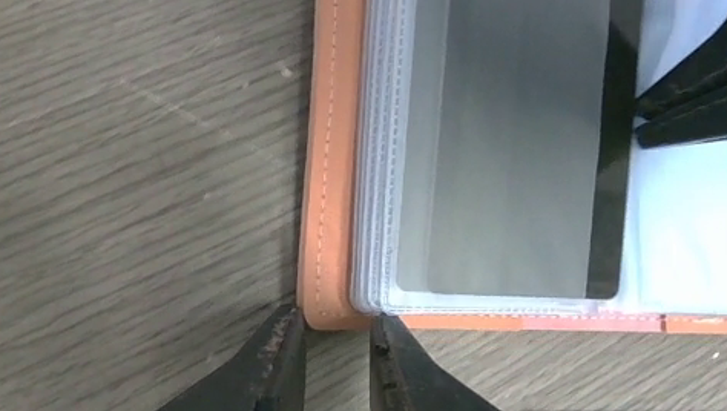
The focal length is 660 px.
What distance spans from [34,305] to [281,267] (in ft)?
0.171

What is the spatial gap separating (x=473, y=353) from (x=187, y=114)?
0.089m

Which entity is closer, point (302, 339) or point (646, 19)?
point (302, 339)

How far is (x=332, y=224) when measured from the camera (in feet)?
0.479

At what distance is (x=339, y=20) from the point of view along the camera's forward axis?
14.7 centimetres

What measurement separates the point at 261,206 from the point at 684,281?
0.108m

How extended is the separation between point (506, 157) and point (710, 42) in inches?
1.79

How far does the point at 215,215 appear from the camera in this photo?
0.145 metres

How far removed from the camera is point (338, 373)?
153 millimetres

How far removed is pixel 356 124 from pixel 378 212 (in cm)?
2.0

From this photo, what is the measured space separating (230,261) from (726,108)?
107 mm

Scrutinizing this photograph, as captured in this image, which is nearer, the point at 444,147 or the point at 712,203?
the point at 444,147

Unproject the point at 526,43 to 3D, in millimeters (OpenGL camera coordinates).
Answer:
(36, 36, -152)

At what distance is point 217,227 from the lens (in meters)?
0.145

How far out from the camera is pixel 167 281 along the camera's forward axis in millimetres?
141

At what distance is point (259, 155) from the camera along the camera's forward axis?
0.148 metres

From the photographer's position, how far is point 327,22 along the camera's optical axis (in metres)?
0.148

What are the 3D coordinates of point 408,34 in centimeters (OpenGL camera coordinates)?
(0.9, 3.6, -14.3)

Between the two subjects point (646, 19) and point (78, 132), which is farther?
point (646, 19)

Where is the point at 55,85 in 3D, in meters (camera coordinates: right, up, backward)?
(-0.063, 0.025, -0.135)

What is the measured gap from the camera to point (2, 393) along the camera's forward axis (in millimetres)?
131
